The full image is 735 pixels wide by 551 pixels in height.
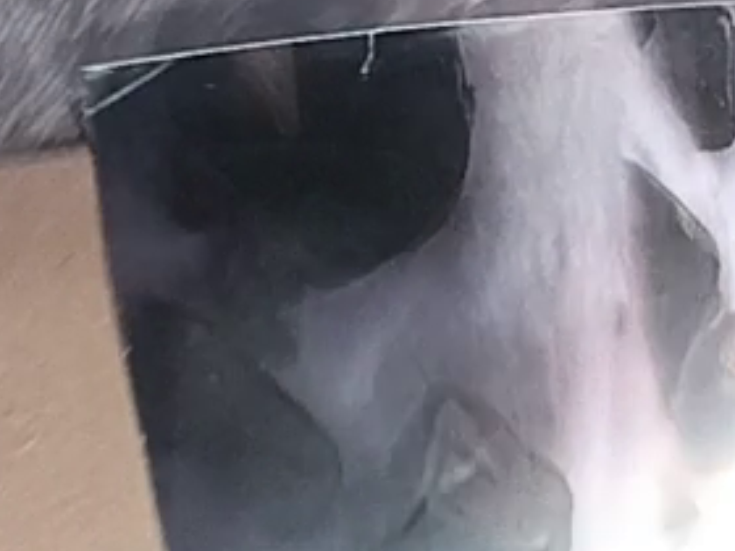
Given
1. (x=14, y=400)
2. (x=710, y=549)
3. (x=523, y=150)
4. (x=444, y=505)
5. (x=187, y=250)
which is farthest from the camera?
(x=710, y=549)

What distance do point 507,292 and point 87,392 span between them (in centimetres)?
11.0

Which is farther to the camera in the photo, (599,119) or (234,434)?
(599,119)

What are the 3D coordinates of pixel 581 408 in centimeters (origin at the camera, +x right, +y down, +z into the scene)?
(5.9, 3.6, 24.1)

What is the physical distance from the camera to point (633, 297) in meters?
0.25

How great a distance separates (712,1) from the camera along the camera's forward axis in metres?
0.31

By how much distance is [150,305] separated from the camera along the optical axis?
19.0 cm

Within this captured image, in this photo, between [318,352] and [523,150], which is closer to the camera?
[318,352]

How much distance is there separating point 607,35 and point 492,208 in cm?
7.3

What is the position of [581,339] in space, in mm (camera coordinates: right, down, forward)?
(59, 18, 242)

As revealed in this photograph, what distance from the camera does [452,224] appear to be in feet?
0.75

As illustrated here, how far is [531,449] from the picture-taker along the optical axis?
0.762 feet

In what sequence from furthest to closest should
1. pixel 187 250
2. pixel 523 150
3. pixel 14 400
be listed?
pixel 523 150, pixel 187 250, pixel 14 400

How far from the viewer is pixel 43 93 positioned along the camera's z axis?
184 mm

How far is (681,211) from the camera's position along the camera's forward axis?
26.5 cm

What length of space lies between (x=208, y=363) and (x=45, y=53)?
0.255 ft

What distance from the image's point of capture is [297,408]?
20.4 cm

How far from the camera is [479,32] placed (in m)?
0.24

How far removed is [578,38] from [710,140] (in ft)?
0.19

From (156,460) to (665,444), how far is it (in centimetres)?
15.0

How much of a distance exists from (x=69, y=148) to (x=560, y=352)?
136mm

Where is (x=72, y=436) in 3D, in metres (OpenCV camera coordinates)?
(-0.061, 0.034, 0.179)

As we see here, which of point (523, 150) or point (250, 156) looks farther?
point (523, 150)
